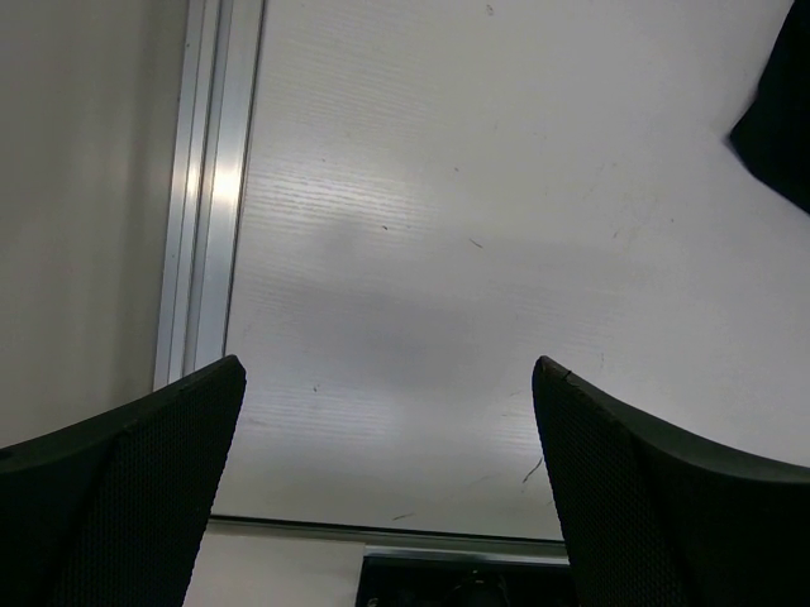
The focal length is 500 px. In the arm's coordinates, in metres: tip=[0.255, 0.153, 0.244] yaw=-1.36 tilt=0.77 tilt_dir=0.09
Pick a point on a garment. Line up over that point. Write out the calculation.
Garment: pixel (772, 135)
Where the gripper would land: (362, 292)
Error right in the image ≈ 0.326 m
Error up in the image ≈ 0.127 m
Image right, in the arm's axes = (cos(yaw), sin(yaw)) = (cos(-1.36), sin(-1.36)) = (0.209, -0.978)
Image up, in the arm's axes = (-sin(yaw), cos(yaw)) = (0.978, 0.209)
Move = error right × image right + error up × image up = 0.326 × (0.209, -0.978) + 0.127 × (0.978, 0.209) = (0.192, -0.292) m
Goal = tip + move = (0.255, 0.153) + (0.192, -0.292) = (0.447, -0.139) m
Length of the move = √(0.192² + (-0.292)²) = 0.349 m
Already lined up (within 0.02 m)? 0.349 ≥ 0.02, so no
